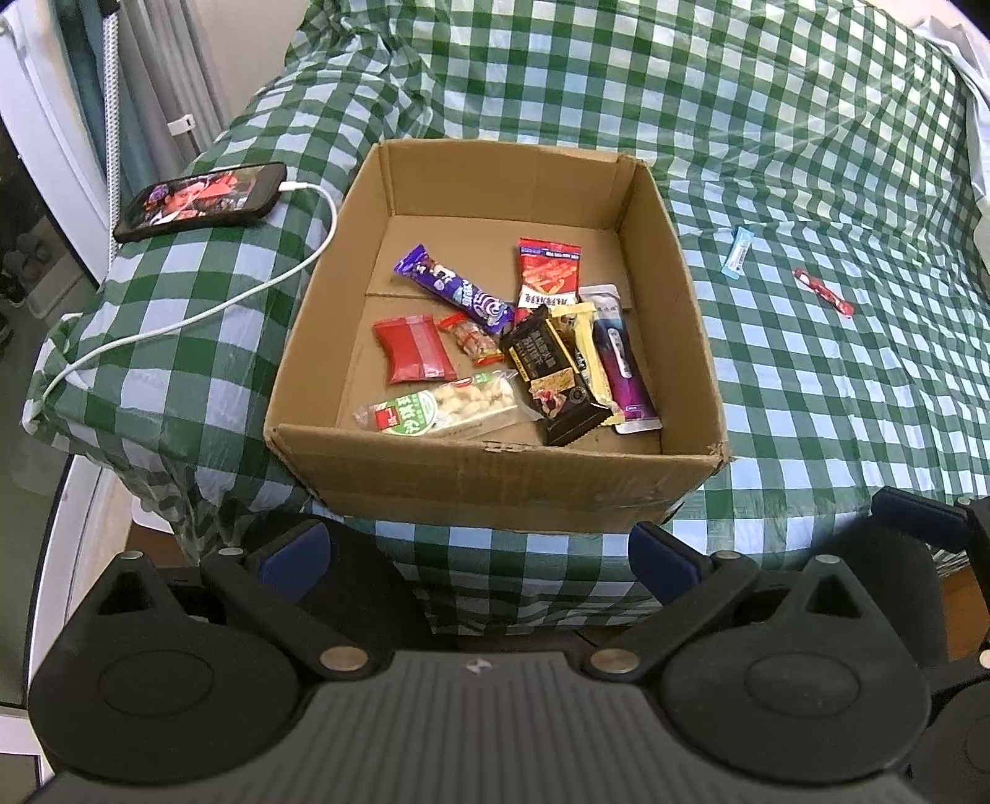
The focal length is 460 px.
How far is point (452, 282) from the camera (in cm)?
40.7
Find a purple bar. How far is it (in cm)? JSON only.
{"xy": [455, 287], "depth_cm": 40.7}
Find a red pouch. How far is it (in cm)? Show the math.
Location: (413, 349)
Edge pixels: (388, 359), (442, 342)
Apparent span = √((442 − 388)² + (359 − 342)²) = 57 px
True span ≈ 4.9 cm
Distance = focal length × true span ÷ apparent span = 460 × 4.9 ÷ 57 = 39.5 cm
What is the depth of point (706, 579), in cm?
8.2
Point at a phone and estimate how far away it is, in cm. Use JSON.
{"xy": [200, 201], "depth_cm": 30.3}
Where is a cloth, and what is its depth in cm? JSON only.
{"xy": [804, 401], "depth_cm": 40.9}
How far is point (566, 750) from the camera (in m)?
0.042
